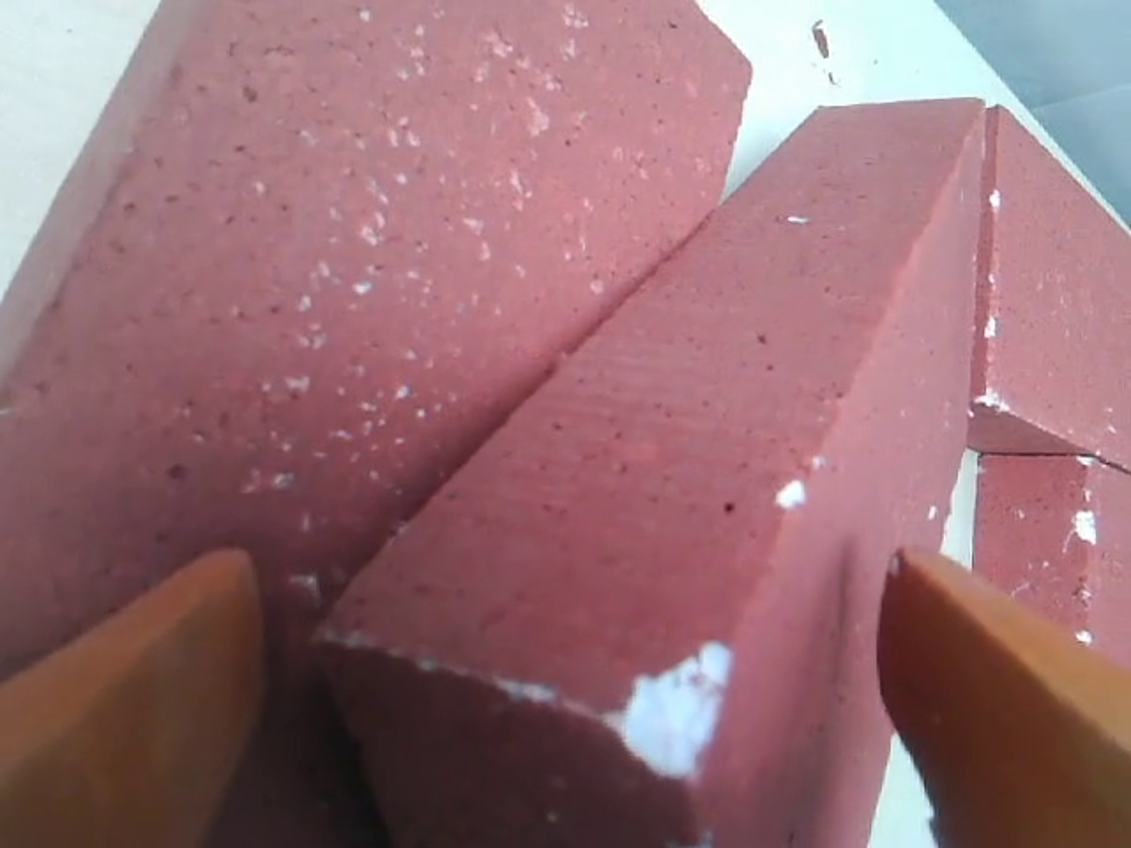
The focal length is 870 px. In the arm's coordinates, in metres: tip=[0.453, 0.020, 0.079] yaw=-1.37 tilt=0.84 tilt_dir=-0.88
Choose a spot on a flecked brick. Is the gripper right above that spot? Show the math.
Flecked brick: at (379, 207)
Going straight down, the gripper lands at: (574, 616)
Offset right in the picture ≈ -0.003 m
Offset up in the picture ≈ 0.062 m
Picture right, in the arm's axes = (cos(yaw), sin(yaw)) = (cos(-1.37), sin(-1.37)) = (0.199, -0.980)
Picture up, in the arm's axes = (-sin(yaw), cos(yaw)) = (0.980, 0.199)
Move = offset right · picture right + offset up · picture up = -0.003 · (0.199, -0.980) + 0.062 · (0.980, 0.199) = (0.060, 0.015) m
Goal = tip + move = (0.453, 0.020) + (0.060, 0.015) = (0.513, 0.035) m
Distance to move = √(0.060² + 0.015²) = 0.062 m
Lined up (within 0.02 m)? 0.062 ≥ 0.02, so no
